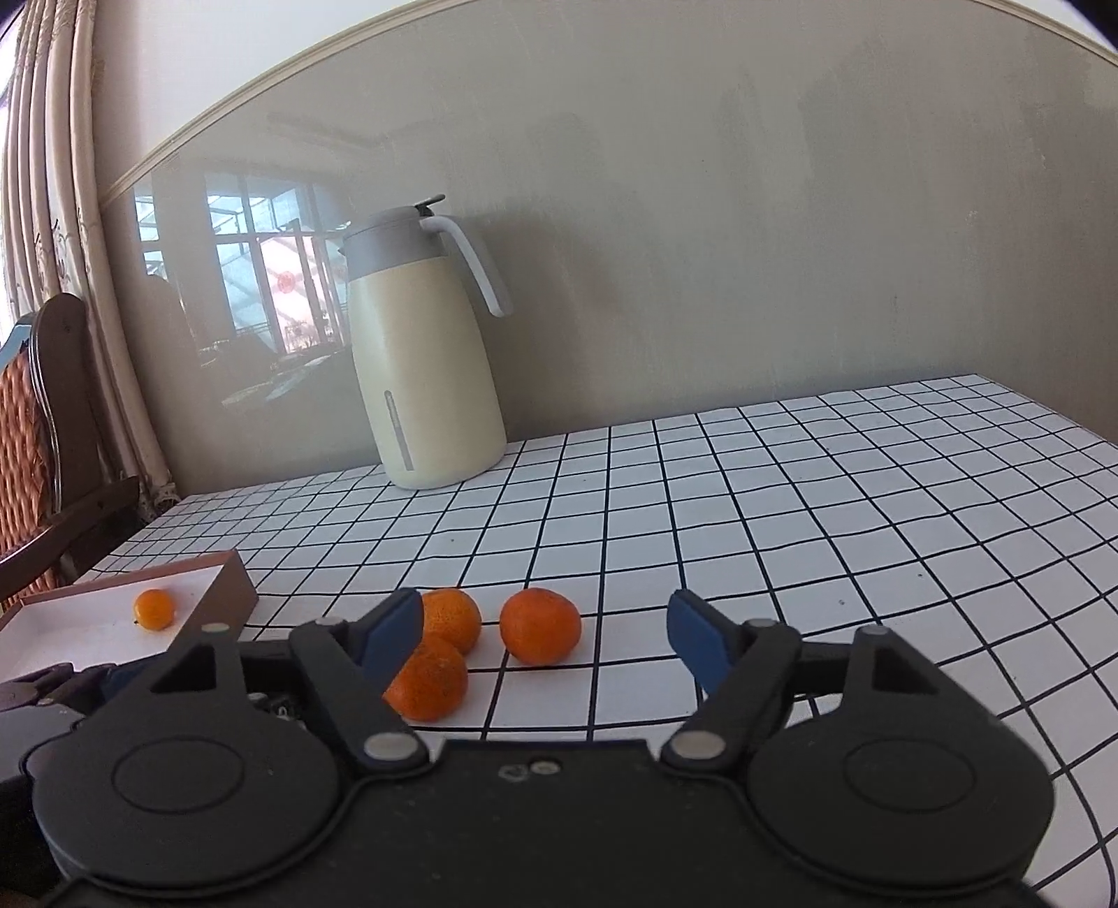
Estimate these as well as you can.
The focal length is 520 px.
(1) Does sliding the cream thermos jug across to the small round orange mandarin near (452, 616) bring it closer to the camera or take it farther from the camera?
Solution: closer
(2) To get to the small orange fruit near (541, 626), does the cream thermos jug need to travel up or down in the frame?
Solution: down
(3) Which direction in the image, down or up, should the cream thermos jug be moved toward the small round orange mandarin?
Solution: down
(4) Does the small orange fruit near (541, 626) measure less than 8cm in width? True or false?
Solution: true
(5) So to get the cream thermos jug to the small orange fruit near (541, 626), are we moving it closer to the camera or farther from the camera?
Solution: closer
